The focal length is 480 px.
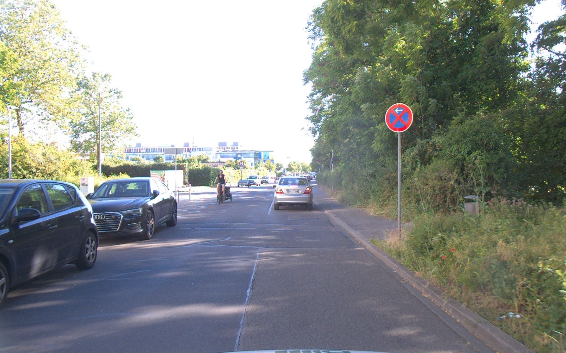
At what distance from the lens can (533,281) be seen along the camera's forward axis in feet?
16.2

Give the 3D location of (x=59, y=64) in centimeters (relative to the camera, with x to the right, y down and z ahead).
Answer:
(-1745, -793, 3634)

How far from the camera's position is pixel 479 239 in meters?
5.99

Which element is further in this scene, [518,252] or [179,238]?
[179,238]

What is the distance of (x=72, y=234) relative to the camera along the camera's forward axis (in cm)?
723

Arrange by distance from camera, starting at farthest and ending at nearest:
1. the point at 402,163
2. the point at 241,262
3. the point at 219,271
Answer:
the point at 402,163 → the point at 241,262 → the point at 219,271

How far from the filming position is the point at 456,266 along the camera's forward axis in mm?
6300

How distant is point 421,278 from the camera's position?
6.95 m

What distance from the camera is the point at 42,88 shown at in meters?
35.6

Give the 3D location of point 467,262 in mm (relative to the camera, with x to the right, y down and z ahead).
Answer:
(2270, 1073, 6004)

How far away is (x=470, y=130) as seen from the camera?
48.5ft

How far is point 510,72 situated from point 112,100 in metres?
40.0

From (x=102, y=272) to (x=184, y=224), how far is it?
732cm

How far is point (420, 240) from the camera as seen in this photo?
7934 mm

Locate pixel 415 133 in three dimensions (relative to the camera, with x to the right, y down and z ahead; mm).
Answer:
(4577, -1351, 16985)

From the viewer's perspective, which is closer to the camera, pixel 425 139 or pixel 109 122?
pixel 425 139

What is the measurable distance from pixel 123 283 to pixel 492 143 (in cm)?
1172

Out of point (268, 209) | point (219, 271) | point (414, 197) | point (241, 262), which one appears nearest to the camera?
point (219, 271)

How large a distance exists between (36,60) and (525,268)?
34.6m

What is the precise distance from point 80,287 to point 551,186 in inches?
584

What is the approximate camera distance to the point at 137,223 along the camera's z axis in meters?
10.9

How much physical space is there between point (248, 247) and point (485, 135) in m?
8.08

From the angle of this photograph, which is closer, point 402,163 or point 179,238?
point 179,238
